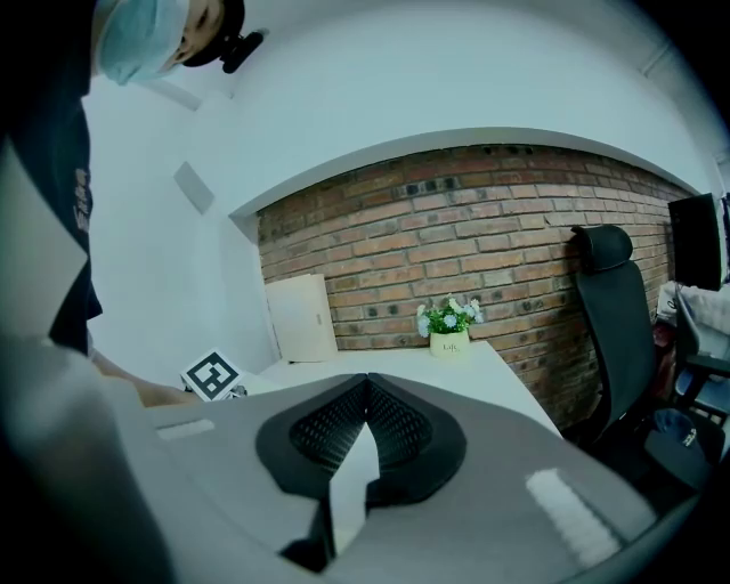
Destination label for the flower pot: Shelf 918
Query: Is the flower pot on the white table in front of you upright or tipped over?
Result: Upright
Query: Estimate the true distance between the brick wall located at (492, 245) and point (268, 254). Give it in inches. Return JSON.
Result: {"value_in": 35}
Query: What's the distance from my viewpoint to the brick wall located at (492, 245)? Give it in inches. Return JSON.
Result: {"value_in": 19}
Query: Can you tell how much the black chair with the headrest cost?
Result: No, I can't tell its price
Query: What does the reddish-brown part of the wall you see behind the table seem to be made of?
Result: Bricks
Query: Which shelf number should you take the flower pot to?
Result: Shelf 918
